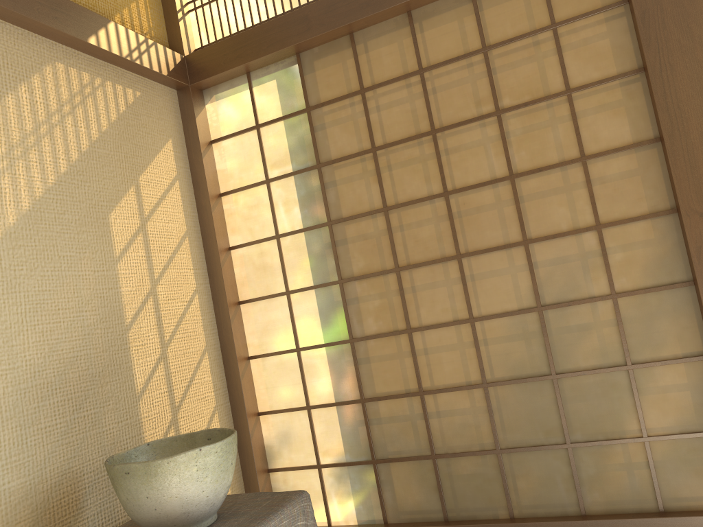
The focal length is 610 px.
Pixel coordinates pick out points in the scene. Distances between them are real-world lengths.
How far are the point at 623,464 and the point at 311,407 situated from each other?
1.22 meters

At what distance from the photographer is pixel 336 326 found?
255 cm

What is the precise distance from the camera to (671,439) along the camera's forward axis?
2065mm

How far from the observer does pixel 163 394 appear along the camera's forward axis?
229 centimetres

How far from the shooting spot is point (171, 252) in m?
2.50

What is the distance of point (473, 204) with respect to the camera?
2332 mm

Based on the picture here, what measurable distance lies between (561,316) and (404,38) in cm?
124

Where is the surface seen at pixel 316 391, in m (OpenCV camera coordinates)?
(-0.15, 0.54, 2.59)

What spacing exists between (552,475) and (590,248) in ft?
2.74

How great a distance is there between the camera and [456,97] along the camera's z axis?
2355 mm

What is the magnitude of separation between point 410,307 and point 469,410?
46cm

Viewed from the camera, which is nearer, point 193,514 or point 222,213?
point 193,514

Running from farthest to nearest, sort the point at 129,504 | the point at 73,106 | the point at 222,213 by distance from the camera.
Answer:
1. the point at 222,213
2. the point at 73,106
3. the point at 129,504

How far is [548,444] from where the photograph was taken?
87.6 inches

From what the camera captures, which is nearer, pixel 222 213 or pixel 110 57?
pixel 110 57

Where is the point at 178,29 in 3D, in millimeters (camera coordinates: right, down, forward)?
(-781, -1058, 2755)

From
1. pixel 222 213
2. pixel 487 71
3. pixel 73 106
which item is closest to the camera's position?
pixel 73 106

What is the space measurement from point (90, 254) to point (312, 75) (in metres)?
1.17

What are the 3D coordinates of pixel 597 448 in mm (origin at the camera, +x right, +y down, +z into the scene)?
(874, 657, 2161)

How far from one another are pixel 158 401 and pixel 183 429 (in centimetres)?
18

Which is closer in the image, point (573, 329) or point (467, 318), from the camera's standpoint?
point (573, 329)

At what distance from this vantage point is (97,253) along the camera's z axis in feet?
7.00

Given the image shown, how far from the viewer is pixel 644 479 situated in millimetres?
2101
